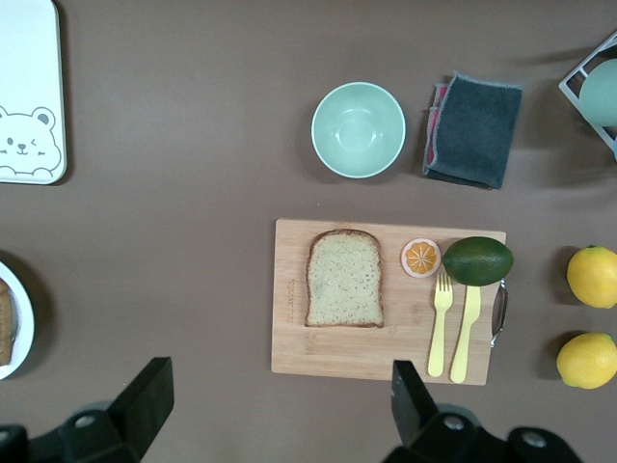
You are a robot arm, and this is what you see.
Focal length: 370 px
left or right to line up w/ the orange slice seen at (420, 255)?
Right
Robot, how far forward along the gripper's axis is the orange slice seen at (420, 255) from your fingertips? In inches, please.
About 14.4 inches
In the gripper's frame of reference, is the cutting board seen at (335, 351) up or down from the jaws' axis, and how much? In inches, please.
Down: 6.5 inches
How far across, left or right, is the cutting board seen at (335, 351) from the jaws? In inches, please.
Right: 2.0 inches
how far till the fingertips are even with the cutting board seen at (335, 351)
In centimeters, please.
About 38.4 centimeters
